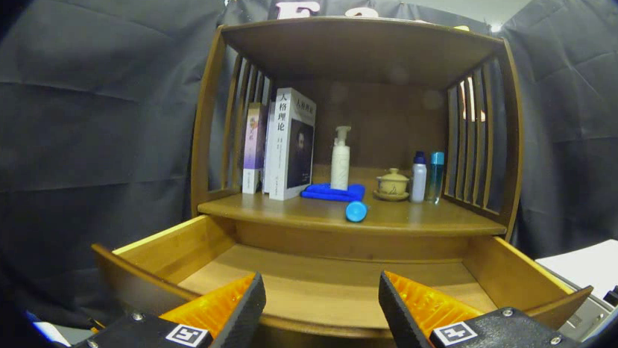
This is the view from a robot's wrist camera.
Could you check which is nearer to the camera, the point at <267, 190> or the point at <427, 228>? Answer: It's the point at <427, 228>.
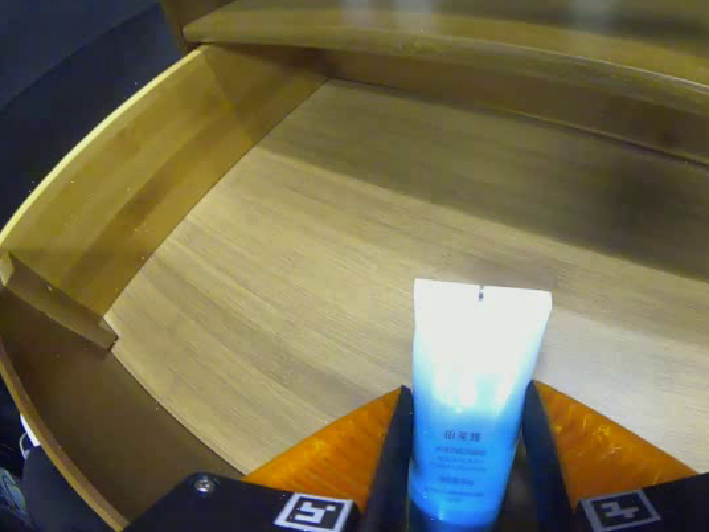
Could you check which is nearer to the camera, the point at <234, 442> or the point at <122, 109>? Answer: It's the point at <234, 442>.
